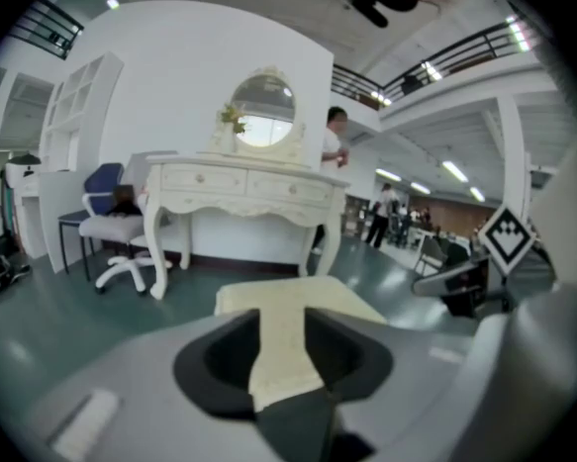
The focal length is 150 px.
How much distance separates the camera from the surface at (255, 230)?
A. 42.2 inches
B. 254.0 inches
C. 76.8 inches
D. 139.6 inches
A.
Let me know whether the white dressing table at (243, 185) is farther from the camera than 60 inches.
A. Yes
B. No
B.
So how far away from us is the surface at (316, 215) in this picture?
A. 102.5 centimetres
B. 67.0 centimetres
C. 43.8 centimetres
B.
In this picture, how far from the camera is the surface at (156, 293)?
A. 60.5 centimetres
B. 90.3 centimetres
A.
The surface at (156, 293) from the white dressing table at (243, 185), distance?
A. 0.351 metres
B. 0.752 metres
B.
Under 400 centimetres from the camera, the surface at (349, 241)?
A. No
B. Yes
B.
